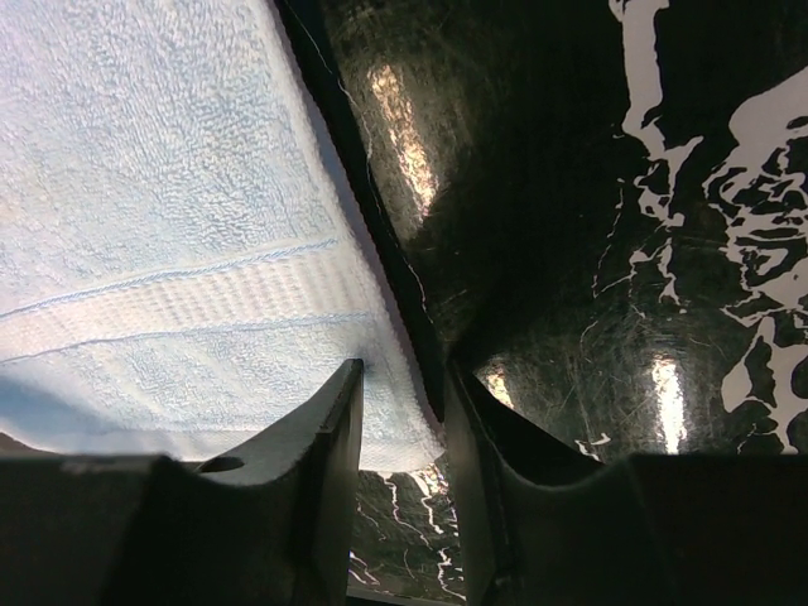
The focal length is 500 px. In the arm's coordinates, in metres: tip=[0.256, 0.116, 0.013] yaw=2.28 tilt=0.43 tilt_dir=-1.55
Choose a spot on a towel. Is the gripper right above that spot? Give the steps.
Towel: pixel (192, 270)
Spot straight below the gripper: (403, 372)
Offset right in the picture ≈ -0.067 m
Offset up in the picture ≈ 0.025 m
Picture right, in the arm's axes = (cos(yaw), sin(yaw)) = (cos(2.28), sin(2.28)) = (-0.651, 0.759)
Picture up, in the arm's axes = (-sin(yaw), cos(yaw)) = (-0.759, -0.651)
Move = offset right · picture right + offset up · picture up = -0.067 · (-0.651, 0.759) + 0.025 · (-0.759, -0.651) = (0.025, -0.067) m
Goal = tip + move = (0.256, 0.116) + (0.025, -0.067) = (0.281, 0.049) m
Length of the move = √(0.025² + (-0.067)²) = 0.072 m
Lined up (within 0.02 m)? 0.072 ≥ 0.02, so no
